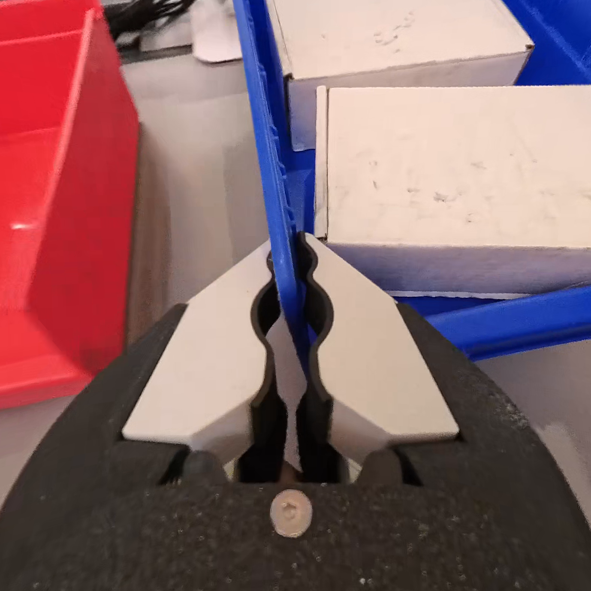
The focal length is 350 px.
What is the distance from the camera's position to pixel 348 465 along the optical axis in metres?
0.17

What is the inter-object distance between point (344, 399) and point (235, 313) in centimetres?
3.7

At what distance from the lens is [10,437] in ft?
0.70

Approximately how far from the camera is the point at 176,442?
0.213 feet

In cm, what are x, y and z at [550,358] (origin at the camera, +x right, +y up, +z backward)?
(15.5, -3.8, -21.3)

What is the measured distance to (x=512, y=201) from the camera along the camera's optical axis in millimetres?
154

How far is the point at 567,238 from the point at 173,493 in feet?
0.56

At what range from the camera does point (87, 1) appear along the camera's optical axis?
0.26 meters

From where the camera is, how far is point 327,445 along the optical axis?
0.18 m

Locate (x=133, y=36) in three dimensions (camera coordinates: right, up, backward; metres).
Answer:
(-0.206, 0.332, -0.420)

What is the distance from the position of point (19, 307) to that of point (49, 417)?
0.12 m

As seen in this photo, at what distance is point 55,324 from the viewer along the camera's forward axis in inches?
6.04

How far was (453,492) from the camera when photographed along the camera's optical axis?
0.06m

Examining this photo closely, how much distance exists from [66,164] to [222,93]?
23.7 centimetres

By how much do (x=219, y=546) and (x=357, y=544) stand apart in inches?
0.73

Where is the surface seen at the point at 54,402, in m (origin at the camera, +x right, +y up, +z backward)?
(-0.149, -0.065, -0.220)

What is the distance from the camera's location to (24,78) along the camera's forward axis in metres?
0.29
